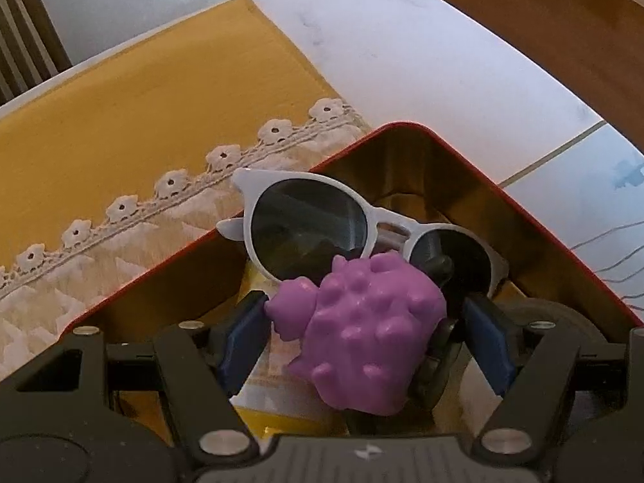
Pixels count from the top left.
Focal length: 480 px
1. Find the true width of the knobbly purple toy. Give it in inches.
Looks like 1.8 in.
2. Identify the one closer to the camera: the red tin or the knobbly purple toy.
Pretty sure it's the knobbly purple toy.
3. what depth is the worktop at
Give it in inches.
Roughly 12.8 in.
